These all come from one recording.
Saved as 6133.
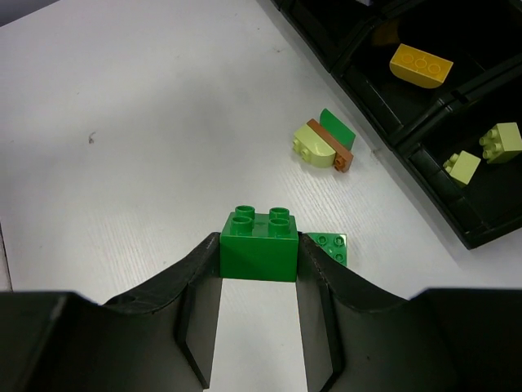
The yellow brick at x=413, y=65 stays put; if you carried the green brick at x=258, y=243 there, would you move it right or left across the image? right
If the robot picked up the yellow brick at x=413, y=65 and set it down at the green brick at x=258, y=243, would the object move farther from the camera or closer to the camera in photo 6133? closer
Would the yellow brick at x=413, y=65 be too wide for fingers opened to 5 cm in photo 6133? no
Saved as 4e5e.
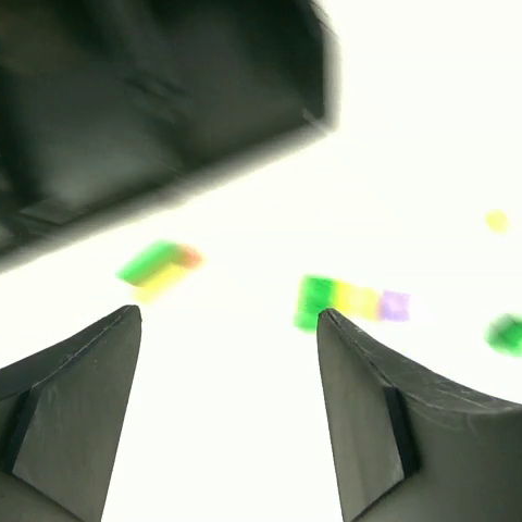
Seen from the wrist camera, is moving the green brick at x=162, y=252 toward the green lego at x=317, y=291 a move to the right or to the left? right
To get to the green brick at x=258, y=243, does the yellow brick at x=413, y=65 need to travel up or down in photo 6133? down
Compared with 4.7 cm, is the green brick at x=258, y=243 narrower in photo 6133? yes
